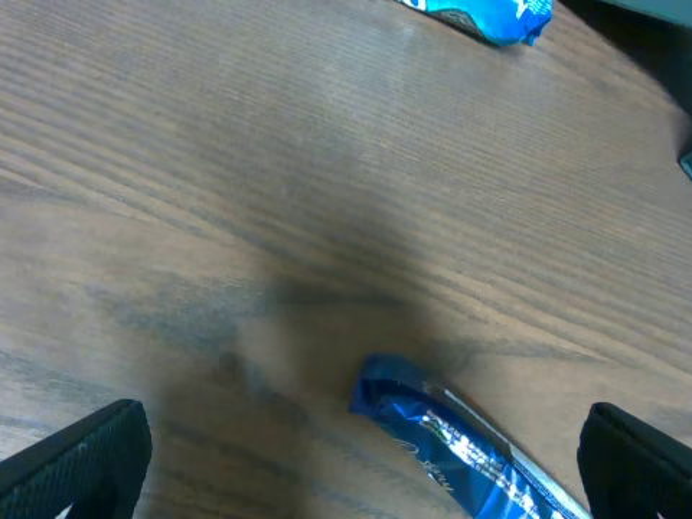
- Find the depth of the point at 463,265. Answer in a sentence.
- In this image, the depth of the point at 463,265 is roughly 22.8 cm.
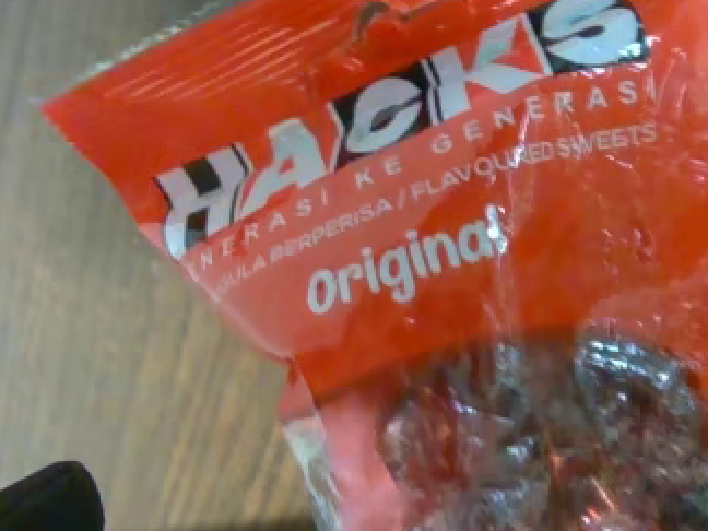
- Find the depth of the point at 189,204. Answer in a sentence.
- In this image, the depth of the point at 189,204 is roughly 12.1 cm.
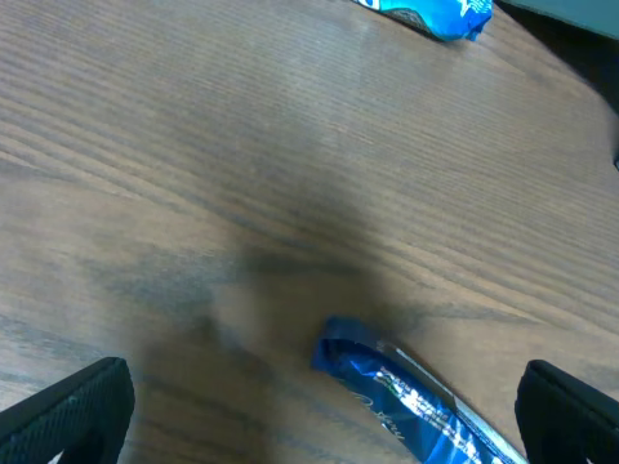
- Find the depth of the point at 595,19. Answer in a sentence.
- In this image, the depth of the point at 595,19 is roughly 26.5 cm.
